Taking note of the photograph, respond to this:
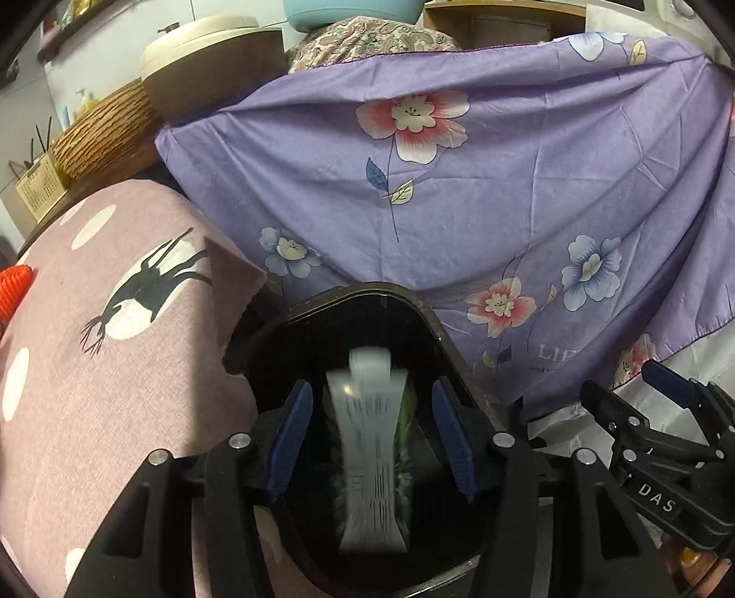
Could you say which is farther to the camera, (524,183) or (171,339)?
(524,183)

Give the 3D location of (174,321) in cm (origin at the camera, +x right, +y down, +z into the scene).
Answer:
(-8.8, 1.0, 11.3)

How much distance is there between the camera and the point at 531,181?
31.9cm

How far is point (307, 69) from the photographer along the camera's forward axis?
14.03 inches

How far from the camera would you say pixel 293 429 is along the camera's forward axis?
0.290 ft

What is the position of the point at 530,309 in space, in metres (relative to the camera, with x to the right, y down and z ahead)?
(0.299, 0.017, 0.478)

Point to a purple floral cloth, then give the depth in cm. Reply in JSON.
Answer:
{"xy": [515, 181], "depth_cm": 33.7}

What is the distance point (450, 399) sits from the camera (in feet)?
0.32

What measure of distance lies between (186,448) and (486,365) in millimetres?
605

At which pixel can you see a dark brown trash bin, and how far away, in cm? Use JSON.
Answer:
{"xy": [434, 324], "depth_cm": 27.9}

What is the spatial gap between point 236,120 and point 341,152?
0.599ft

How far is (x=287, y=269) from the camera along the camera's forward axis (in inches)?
23.84

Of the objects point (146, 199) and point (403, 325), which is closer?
point (146, 199)

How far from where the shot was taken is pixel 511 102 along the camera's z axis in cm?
26.7

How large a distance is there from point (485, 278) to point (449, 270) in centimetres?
6.4

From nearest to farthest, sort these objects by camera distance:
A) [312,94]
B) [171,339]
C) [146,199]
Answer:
[171,339] < [146,199] < [312,94]

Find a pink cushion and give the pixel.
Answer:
[110, 324]

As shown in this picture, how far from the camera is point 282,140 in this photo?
1.298 feet

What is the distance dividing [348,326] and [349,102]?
290 mm

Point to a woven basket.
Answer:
[105, 134]

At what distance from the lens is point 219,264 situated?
16.7 cm
